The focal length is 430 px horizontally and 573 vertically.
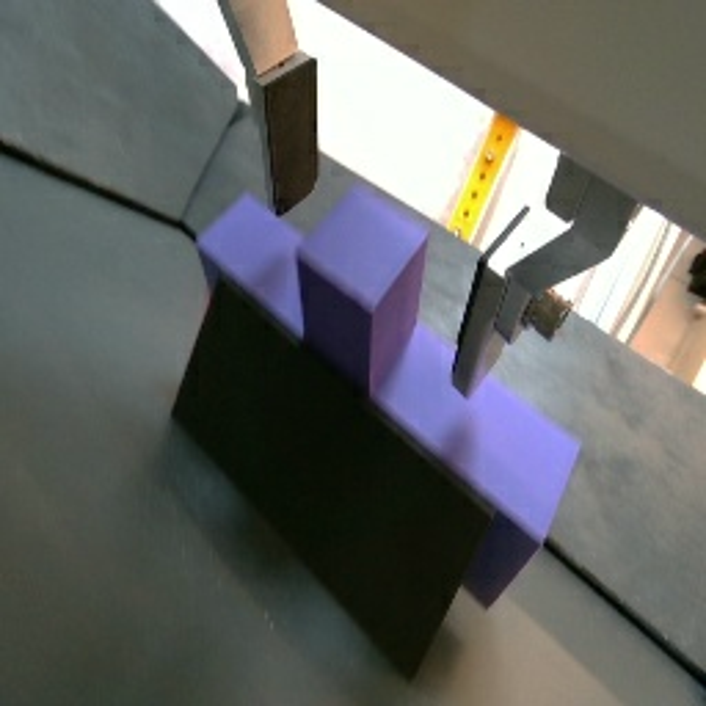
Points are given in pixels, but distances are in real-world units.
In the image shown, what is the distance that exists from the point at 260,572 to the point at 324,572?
2.3 centimetres

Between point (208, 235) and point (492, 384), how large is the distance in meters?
0.124

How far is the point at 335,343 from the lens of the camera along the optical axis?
144 millimetres

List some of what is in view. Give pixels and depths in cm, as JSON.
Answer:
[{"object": "black L-shaped fixture", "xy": [304, 500], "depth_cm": 15.2}]

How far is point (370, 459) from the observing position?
0.142 m

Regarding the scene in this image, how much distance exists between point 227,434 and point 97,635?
79 mm

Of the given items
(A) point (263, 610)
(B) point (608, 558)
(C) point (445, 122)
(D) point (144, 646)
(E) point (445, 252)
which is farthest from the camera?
(C) point (445, 122)

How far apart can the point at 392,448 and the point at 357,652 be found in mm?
48

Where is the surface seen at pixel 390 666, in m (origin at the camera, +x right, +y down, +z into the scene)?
(0.014, 0.073, 0.135)

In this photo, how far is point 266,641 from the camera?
0.379 feet

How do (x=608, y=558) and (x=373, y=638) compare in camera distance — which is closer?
(x=373, y=638)

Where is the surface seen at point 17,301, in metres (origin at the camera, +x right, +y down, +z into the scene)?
(-0.136, -0.017, 0.178)

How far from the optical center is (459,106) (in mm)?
574

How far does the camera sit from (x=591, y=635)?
9.65 inches

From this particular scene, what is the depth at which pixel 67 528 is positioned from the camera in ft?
0.354

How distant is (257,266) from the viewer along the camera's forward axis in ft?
0.577

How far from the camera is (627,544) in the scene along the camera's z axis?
1.062ft

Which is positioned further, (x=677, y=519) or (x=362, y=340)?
(x=677, y=519)
